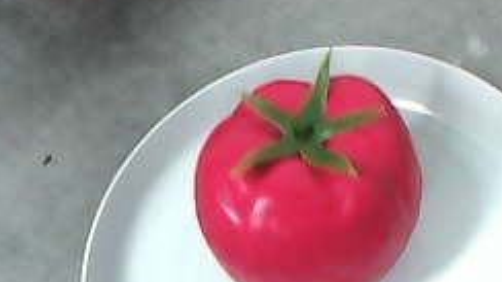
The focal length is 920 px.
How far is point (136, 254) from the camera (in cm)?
37.4
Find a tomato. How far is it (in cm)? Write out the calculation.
Position in the image: (307, 173)
Edges: (207, 238), (411, 140)
Size in the image = √((411 − 207)² + (238 − 140)²) = 226 px
Physical size ≈ 7.5 cm
Distance = focal length × physical size ÷ size in the image = 920 × 7.5 ÷ 226 = 30.5 cm
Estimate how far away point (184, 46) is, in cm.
41.9
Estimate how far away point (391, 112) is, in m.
0.31
